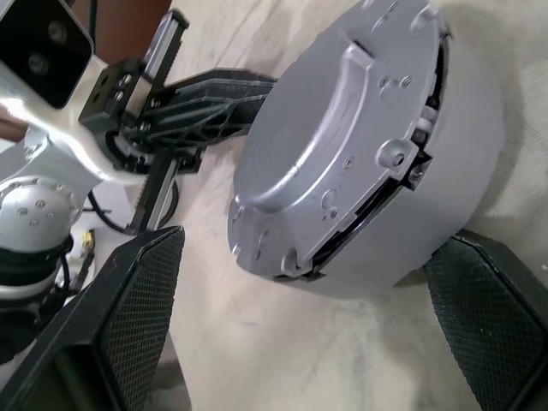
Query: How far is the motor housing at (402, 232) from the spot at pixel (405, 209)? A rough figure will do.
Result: 7 millimeters.
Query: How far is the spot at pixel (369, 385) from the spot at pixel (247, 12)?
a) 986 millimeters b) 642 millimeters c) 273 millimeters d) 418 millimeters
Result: c
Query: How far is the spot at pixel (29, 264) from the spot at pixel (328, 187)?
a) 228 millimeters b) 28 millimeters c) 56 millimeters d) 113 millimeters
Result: a
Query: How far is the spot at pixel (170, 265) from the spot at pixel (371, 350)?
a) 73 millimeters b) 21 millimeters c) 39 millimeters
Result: a
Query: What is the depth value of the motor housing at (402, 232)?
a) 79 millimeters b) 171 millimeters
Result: a
